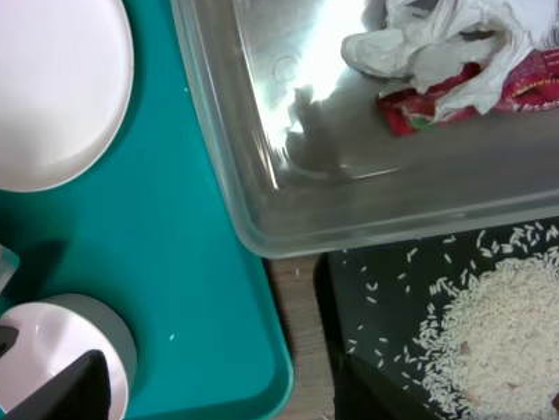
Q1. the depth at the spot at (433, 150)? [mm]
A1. roughly 298mm

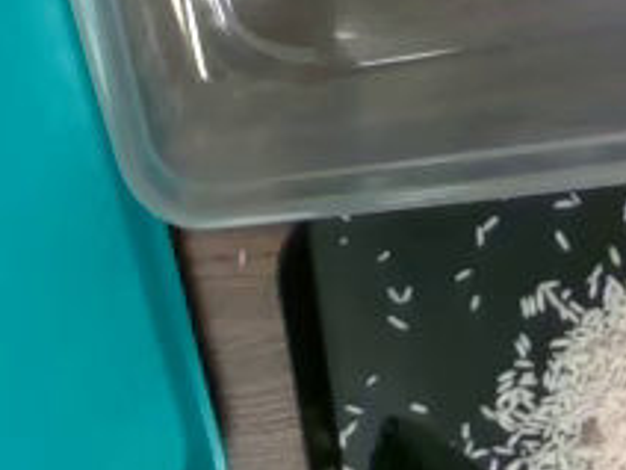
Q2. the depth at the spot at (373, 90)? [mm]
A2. roughly 302mm

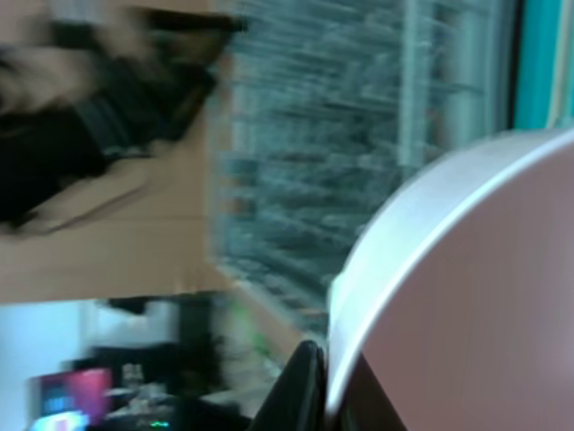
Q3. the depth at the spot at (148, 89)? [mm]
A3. roughly 329mm

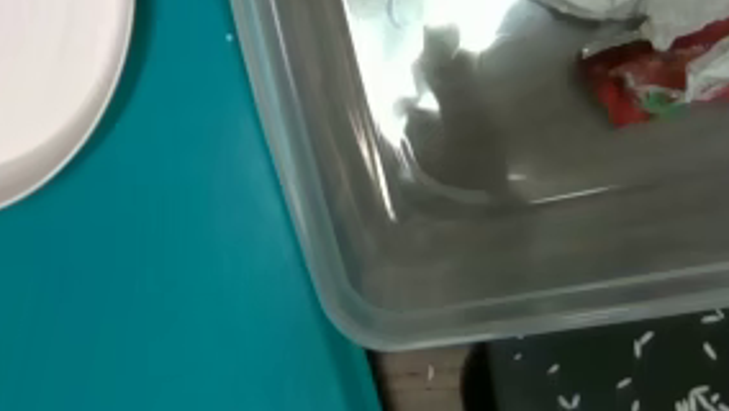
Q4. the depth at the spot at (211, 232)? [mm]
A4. roughly 328mm

